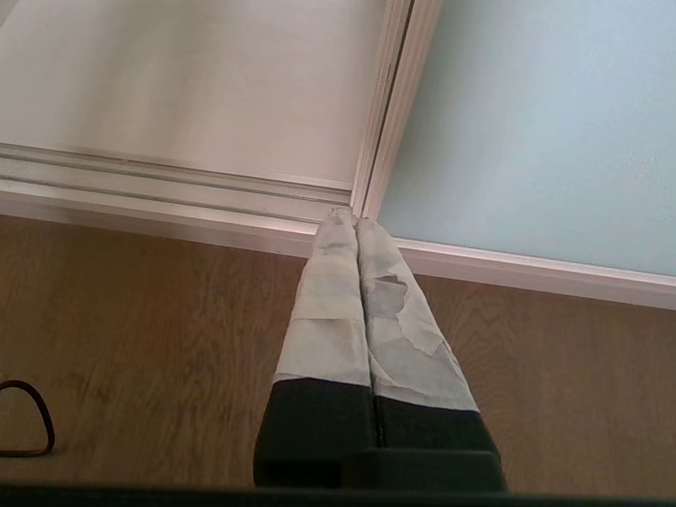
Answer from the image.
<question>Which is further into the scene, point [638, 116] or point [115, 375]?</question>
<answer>point [115, 375]</answer>
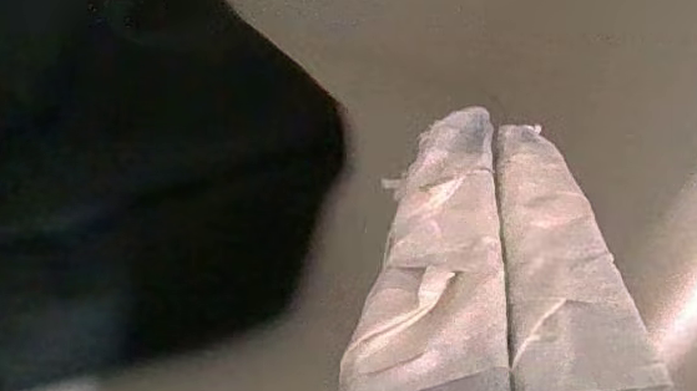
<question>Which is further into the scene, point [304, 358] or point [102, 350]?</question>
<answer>point [304, 358]</answer>
